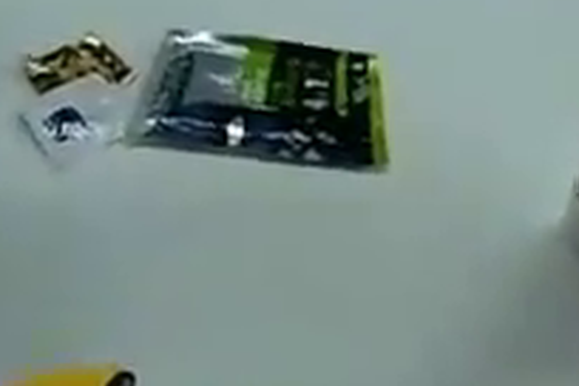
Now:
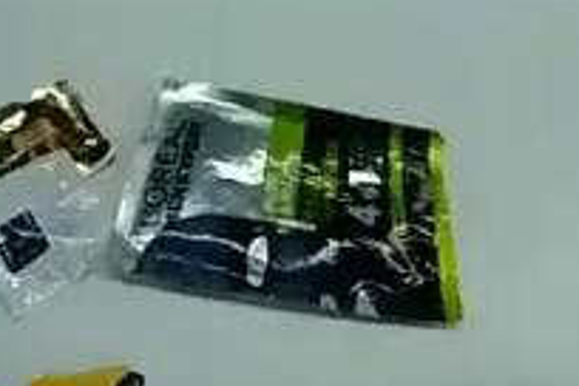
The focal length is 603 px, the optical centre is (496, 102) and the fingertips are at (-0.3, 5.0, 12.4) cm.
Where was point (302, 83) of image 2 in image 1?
[274, 30]
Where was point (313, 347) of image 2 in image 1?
[276, 182]
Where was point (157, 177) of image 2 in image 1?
[164, 86]
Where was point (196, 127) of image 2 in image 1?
[192, 57]
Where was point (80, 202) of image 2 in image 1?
[109, 103]
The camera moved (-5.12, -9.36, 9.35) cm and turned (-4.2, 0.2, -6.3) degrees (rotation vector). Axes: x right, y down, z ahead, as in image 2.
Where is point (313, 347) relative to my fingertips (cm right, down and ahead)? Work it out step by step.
Same point in image 1: (276, 182)
Lens distortion: too large to triangulate
Depth ≈ 22.4 cm
Right of the camera ≈ -7.5 cm
Down from the camera ≈ 10.0 cm
From the fingertips = (right, down, depth) − fingertips = (-7.5, 10.0, 22.4) − (-0.3, 5.0, 12.4) = (-7.2, 5.0, 10.0) cm
Would closing now pinch that exact spot? no
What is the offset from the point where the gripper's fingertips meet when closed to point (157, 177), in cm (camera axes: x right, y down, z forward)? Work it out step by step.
Same point in image 1: (164, 86)
Lens distortion: too large to triangulate
Depth ≈ 24.6 cm
Right of the camera ≈ -15.7 cm
Down from the camera ≈ 3.5 cm
From the fingertips = (right, down, depth) − fingertips = (-15.7, 3.5, 24.6) − (-0.3, 5.0, 12.4) = (-15.4, -1.5, 12.2) cm
Would closing now pinch that exact spot? no
